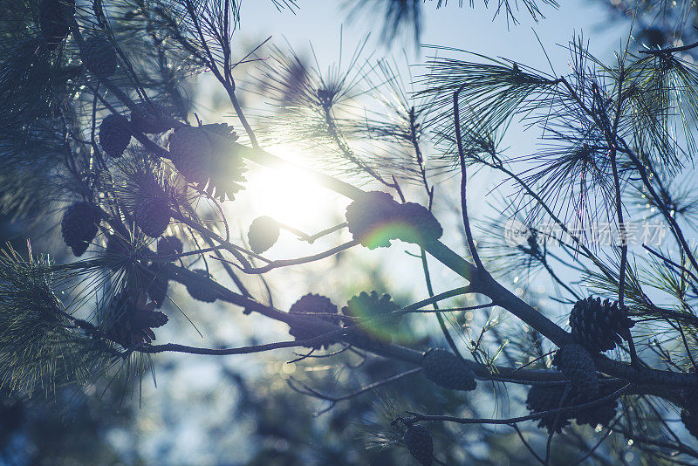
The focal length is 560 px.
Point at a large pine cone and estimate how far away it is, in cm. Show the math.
Pixel: (208, 159)
Opposite edges: (176, 129), (241, 188)
Size in pixels = √((241 − 176)² + (188 − 129)²) = 88 px
True size ≈ 8.0 cm
Depth = focal length × true size ÷ size in pixels = 560 × 8.0 ÷ 88 = 50.9 cm
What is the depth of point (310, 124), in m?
0.658
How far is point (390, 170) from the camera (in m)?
0.660
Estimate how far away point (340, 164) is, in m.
0.658
